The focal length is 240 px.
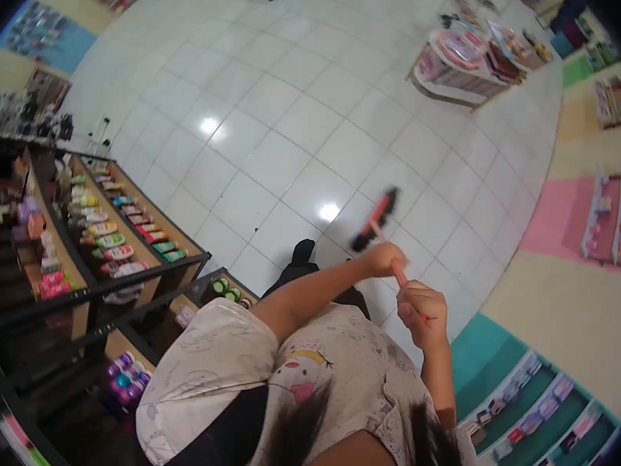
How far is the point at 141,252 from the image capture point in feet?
3.14

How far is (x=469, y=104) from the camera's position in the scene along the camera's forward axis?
1096mm

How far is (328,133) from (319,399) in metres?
1.27

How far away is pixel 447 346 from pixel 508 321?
1779 millimetres

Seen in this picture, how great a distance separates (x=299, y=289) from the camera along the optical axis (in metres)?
0.38

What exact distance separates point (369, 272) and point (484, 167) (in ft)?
4.19

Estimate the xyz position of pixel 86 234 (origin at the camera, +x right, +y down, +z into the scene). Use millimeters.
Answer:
(-1048, -6, 750)

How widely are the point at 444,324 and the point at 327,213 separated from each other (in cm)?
101.0

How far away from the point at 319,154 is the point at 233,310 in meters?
1.14

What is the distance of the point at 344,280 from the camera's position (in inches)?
17.71

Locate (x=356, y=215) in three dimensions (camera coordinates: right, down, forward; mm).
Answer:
(239, -95, 1242)

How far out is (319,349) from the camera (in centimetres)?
22.0

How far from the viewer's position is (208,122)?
1.27 m

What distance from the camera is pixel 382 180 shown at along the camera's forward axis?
1233 millimetres

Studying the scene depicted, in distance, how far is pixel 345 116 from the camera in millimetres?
1222

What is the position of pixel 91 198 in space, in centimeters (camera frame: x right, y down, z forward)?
(-116.5, -19.9, 86.3)

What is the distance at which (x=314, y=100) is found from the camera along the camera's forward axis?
121.4cm

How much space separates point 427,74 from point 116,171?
2.17 metres

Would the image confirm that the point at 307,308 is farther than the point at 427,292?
Yes
